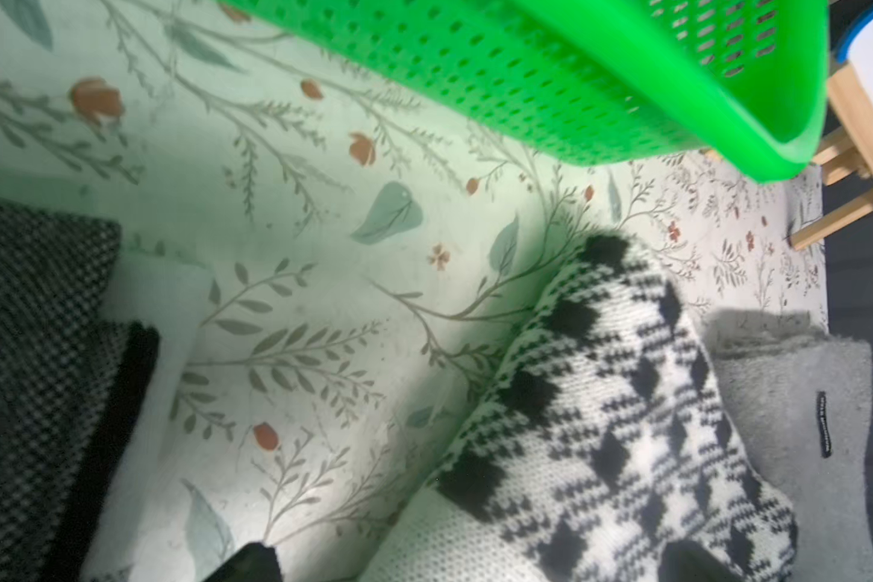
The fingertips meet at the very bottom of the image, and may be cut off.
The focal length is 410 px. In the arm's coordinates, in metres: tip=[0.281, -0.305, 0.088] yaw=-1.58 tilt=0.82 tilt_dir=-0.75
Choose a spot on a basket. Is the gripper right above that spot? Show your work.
Basket: pixel (680, 73)
Going straight down, the gripper lands at: (357, 492)
Offset right in the image: about 0.041 m
Offset up in the image: about 0.110 m
Image right, in the arm's axes = (cos(yaw), sin(yaw)) = (cos(-1.58), sin(-1.58)) = (-0.009, -1.000)
Image up, in the arm's axes = (-sin(yaw), cos(yaw)) = (1.000, -0.009)
Move = offset right * image right + offset up * image up = 0.041 * (-0.009, -1.000) + 0.110 * (1.000, -0.009) = (0.110, -0.042) m
New position = tip + move = (0.281, -0.305) + (0.110, -0.042) = (0.391, -0.347) m
Length of the move = sqrt(0.110^2 + (-0.042)^2) = 0.118 m
Lined up (within 0.02 m)? 0.118 >= 0.02, so no
